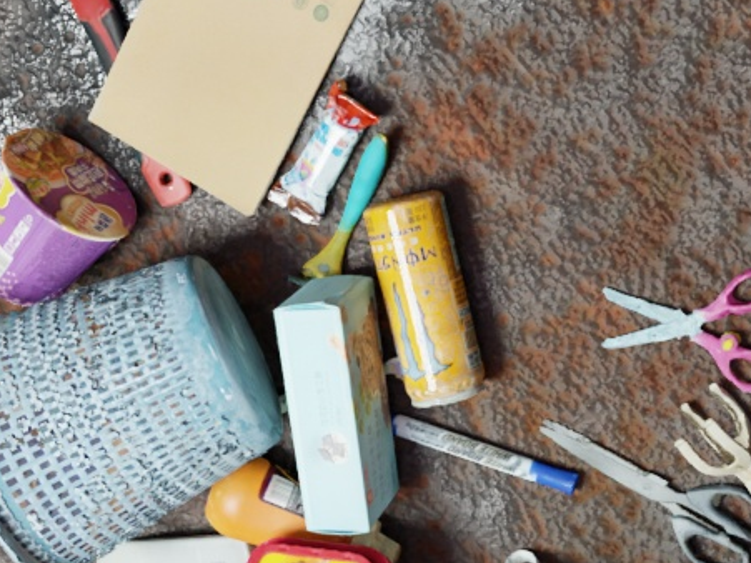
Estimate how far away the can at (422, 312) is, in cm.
108.0
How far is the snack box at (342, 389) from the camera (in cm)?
109.2
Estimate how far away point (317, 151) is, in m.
1.082
